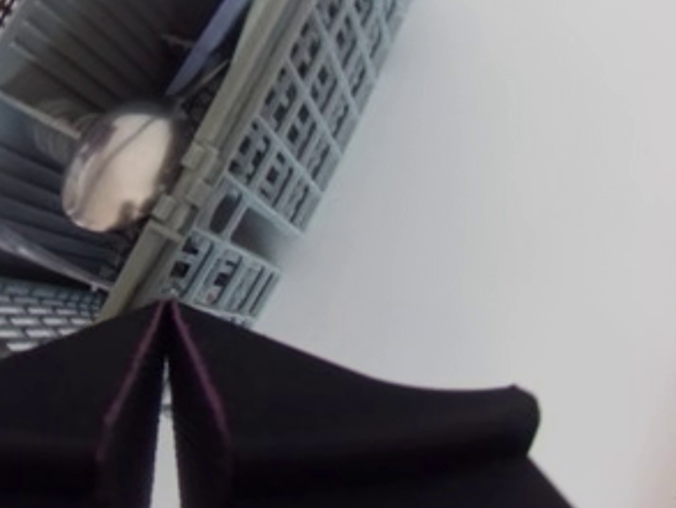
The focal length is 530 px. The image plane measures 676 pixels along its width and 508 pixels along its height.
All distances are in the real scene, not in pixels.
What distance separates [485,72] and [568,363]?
0.411ft

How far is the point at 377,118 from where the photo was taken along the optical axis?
0.22 m

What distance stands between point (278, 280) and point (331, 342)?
3.4 cm

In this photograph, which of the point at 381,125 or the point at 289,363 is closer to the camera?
the point at 289,363

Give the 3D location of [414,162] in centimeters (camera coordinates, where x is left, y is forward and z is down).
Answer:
(-3.3, 21.6, -3.6)

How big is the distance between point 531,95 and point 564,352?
10.6cm

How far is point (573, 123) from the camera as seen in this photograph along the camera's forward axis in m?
0.21

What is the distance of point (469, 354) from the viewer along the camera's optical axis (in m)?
0.20

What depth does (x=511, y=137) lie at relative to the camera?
0.696ft

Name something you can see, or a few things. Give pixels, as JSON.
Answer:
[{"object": "spoon", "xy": [114, 165]}]

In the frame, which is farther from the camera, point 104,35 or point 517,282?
point 517,282

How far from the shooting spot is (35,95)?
0.476 ft

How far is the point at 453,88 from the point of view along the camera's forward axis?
218 millimetres

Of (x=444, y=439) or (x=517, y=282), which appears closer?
(x=444, y=439)

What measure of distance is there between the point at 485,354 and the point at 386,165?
3.43 inches

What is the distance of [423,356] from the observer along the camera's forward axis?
0.21 metres

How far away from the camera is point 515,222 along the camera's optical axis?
0.21m

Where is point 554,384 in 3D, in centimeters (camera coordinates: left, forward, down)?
(-9.1, 19.7, 5.4)
